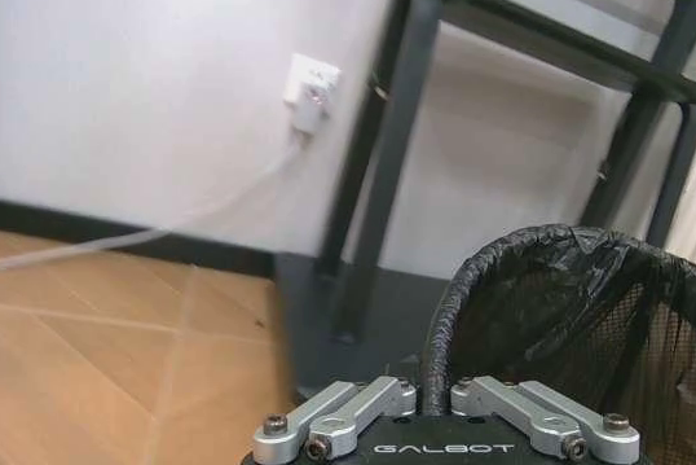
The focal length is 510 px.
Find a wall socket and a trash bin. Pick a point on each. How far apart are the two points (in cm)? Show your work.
Wall socket: at (309, 71), depth ≈ 89.8 cm
Trash bin: at (642, 334), depth ≈ 26.0 cm
Offset in the image plane ≈ 46.4 cm
Depth offset = 89.8 - 26.0 = 63.8 cm
Straight-line distance = sqrt(offset in the image plane^2 + depth offset^2) = sqrt(46.4^2 + 63.8^2) = 78.9 cm
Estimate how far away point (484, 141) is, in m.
1.04
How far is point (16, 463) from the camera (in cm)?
50.4
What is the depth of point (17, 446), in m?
0.52
